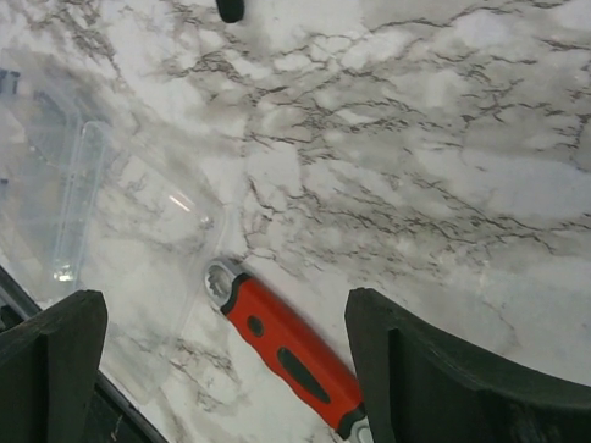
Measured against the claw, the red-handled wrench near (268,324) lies right.
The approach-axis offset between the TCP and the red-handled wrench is 60 mm.
